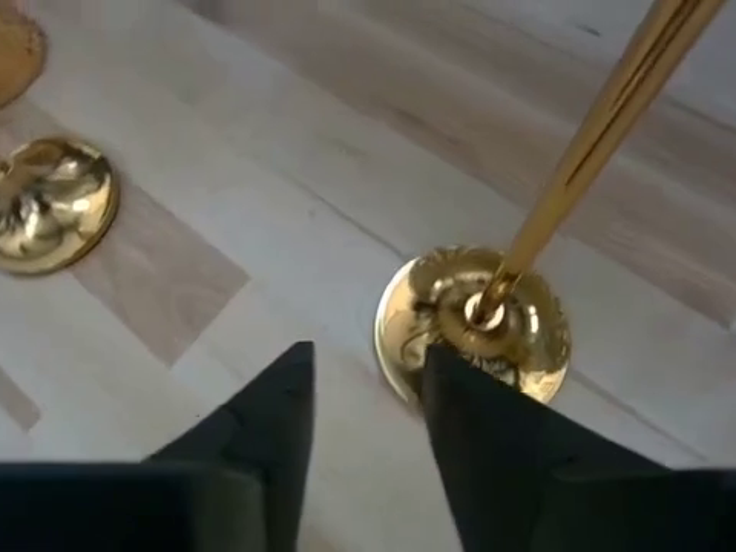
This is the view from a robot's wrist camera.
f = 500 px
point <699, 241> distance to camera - 7.5 in
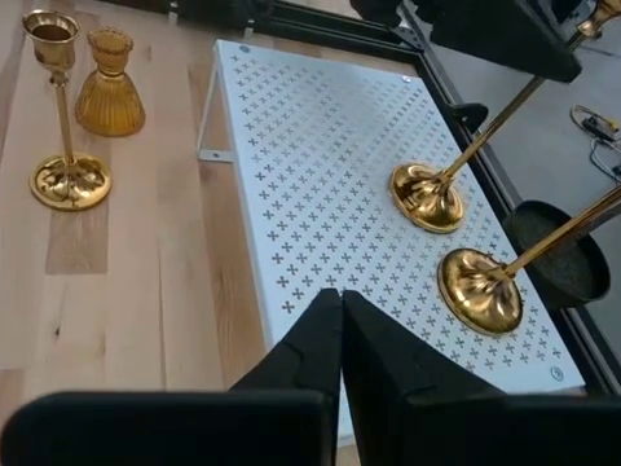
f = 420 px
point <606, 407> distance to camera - 1.4 in
